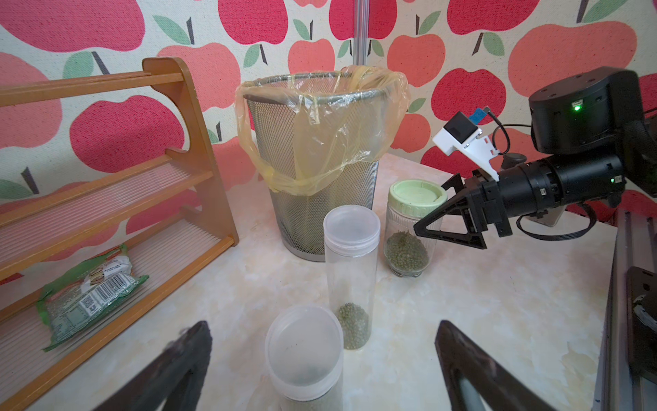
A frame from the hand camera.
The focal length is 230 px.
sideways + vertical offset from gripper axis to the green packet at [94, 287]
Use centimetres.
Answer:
33.7 centimetres to the left, then 17.0 centimetres down
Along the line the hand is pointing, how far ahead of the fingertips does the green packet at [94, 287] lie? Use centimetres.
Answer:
18.5 centimetres
